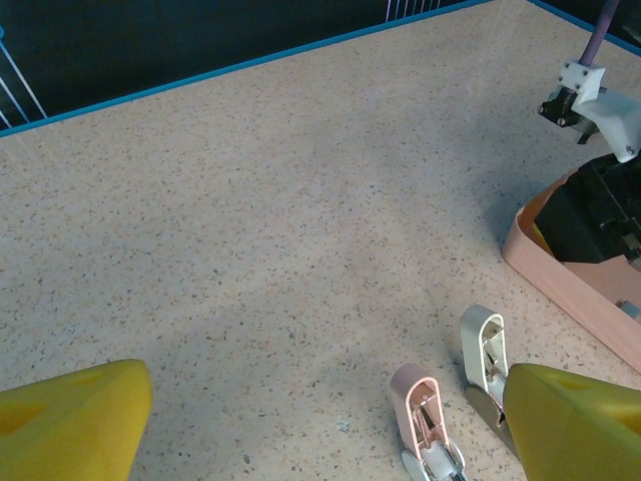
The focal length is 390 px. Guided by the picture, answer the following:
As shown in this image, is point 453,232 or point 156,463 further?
point 453,232

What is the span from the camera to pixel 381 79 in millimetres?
500

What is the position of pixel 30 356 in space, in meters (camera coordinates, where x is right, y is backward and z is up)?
(-0.205, -0.273, -0.082)

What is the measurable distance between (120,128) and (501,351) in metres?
0.423

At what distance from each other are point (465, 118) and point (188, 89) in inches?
13.10

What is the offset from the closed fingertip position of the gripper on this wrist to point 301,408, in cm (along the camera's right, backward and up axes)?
(-1.4, -16.6, -7.8)

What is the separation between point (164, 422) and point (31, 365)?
107mm

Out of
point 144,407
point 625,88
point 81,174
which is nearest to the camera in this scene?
point 144,407

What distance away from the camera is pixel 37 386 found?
2.98 inches

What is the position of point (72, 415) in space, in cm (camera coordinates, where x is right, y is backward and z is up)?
(-4.3, -6.7, -3.0)

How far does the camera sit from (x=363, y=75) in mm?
504

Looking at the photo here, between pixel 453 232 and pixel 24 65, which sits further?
pixel 24 65

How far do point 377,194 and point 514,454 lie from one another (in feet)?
0.766

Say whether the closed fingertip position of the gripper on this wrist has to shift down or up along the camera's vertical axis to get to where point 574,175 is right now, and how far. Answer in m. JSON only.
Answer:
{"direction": "up", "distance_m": 0.079}

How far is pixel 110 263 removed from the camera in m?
0.320

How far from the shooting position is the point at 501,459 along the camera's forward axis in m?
0.245

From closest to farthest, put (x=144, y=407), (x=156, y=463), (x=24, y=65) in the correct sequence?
(x=144, y=407)
(x=156, y=463)
(x=24, y=65)

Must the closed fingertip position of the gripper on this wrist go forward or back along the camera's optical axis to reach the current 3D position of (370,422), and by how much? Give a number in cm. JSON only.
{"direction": "forward", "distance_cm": 16.3}

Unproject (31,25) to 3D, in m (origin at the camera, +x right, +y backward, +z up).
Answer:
(-0.289, -0.387, 0.214)

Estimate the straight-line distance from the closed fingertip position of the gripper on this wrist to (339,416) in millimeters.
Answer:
184

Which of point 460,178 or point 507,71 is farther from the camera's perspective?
point 507,71

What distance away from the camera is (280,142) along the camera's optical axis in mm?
418

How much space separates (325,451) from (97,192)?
0.994ft

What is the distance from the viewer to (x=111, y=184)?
0.373m

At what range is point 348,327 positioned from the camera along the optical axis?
0.295m

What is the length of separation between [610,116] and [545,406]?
0.830ft

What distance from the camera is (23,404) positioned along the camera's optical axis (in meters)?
0.071
